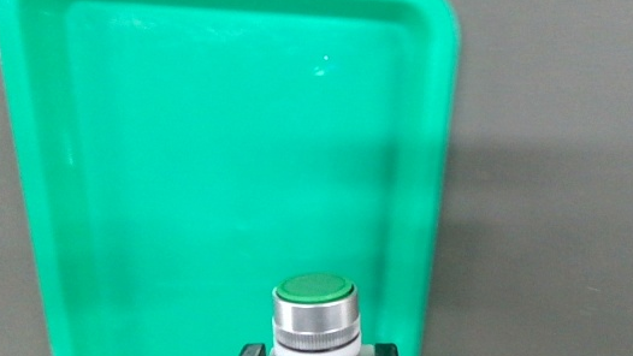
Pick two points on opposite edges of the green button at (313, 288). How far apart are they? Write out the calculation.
Actual size ~ 2.4 cm
Endpoints: (276, 288), (352, 288)
Size in the image = 352 - 276 = 76 px
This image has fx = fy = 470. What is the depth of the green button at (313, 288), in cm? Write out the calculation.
Depth = focal length * actual size / size in the image = 470 * 2.4 / 76 = 14.8 cm
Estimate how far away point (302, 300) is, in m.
0.139
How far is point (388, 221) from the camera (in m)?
0.332
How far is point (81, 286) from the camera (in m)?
0.332
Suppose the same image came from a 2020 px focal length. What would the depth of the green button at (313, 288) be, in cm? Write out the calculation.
Depth = focal length * actual size / size in the image = 2020 * 2.4 / 76 = 63.8 cm
